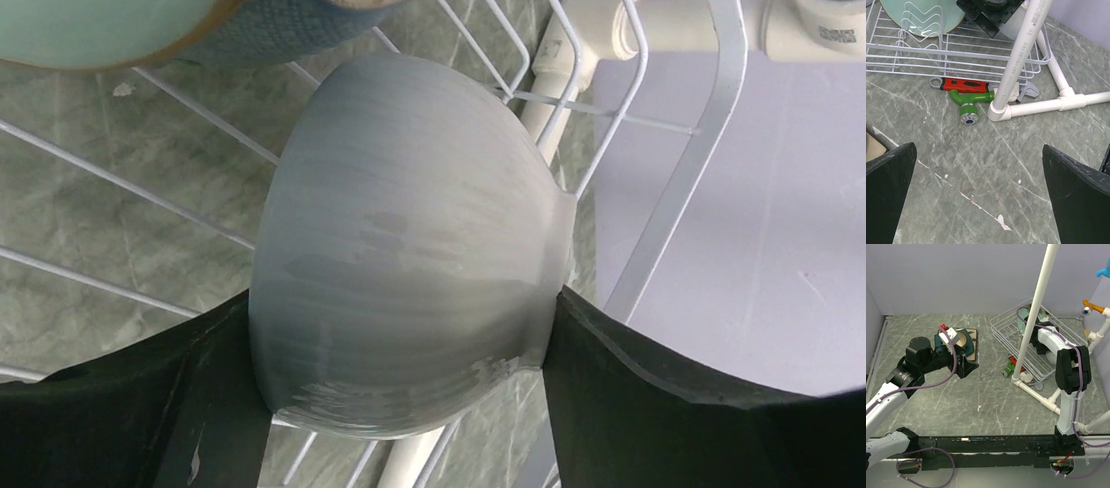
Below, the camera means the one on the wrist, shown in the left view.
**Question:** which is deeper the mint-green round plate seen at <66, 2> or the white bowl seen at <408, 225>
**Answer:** the white bowl

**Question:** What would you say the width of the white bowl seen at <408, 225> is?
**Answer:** 7.3 cm

